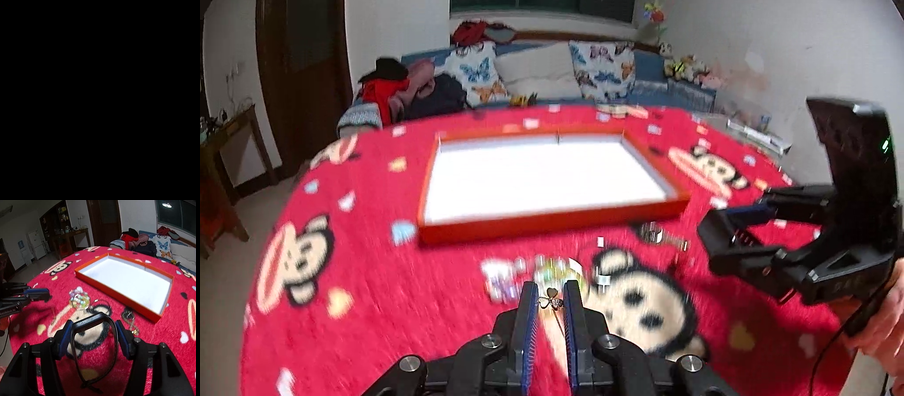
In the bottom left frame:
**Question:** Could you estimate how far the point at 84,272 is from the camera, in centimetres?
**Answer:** approx. 34.1 centimetres

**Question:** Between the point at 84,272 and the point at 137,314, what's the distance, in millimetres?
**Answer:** approx. 243 millimetres

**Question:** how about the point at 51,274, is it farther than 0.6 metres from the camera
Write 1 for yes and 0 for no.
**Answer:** 0

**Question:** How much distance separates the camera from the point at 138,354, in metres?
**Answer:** approx. 0.054 metres

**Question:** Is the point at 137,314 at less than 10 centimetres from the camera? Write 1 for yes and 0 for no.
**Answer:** 0

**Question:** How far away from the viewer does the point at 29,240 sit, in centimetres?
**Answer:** approx. 258.7 centimetres

